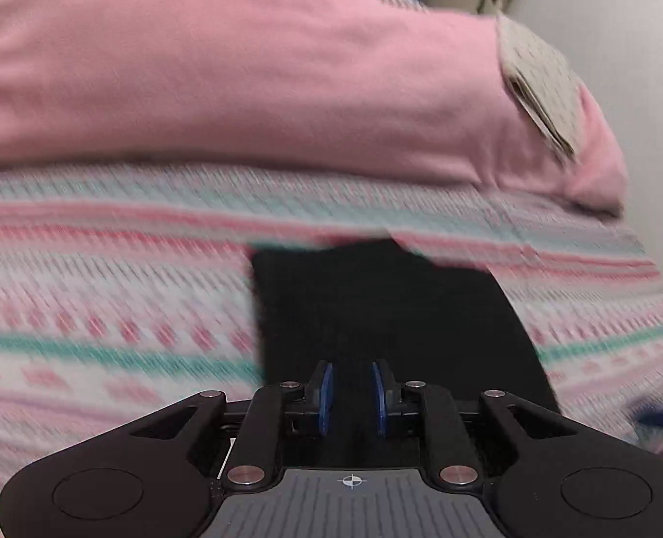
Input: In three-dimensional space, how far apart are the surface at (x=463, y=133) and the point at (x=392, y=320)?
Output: about 29.6 cm
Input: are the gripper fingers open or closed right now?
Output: The gripper fingers are open, with a gap between them.
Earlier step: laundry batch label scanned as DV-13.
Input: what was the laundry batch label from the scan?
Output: The laundry batch label was DV-13.
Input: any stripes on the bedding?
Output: Yes, the bedding has stripes running across it.
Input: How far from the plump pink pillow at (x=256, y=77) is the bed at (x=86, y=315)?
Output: about 27.8 cm
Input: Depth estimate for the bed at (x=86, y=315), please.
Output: about 22.4 cm
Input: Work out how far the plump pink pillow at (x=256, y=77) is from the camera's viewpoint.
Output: about 33.8 cm
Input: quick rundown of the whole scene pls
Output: A black piece of fabric lies on a patterned white, pink and green bed cover, in front of the gripper. Behind it is a long, puffy pink pillow or bundle with a beige cloth draped on its right end. A blurry dark blue object is just visible at the right edge.
